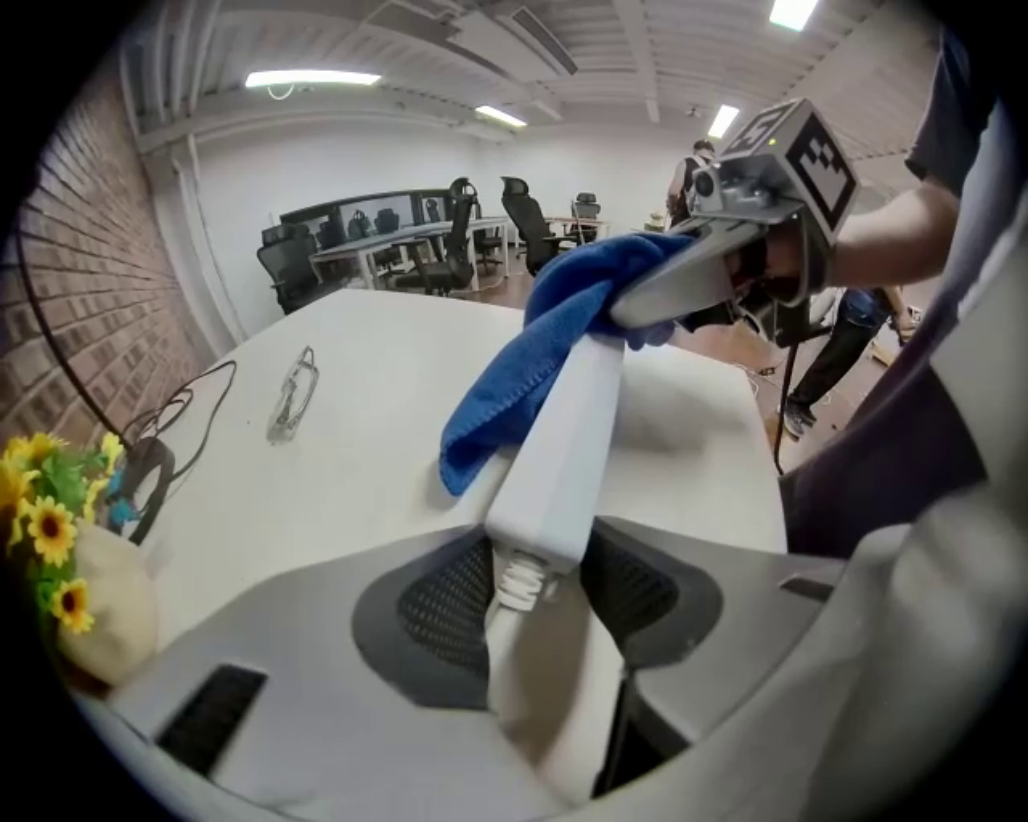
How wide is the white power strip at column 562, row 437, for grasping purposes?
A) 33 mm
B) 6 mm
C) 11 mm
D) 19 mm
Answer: A) 33 mm
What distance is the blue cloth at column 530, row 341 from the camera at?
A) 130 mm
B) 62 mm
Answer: A) 130 mm
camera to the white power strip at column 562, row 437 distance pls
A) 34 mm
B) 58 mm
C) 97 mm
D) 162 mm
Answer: C) 97 mm
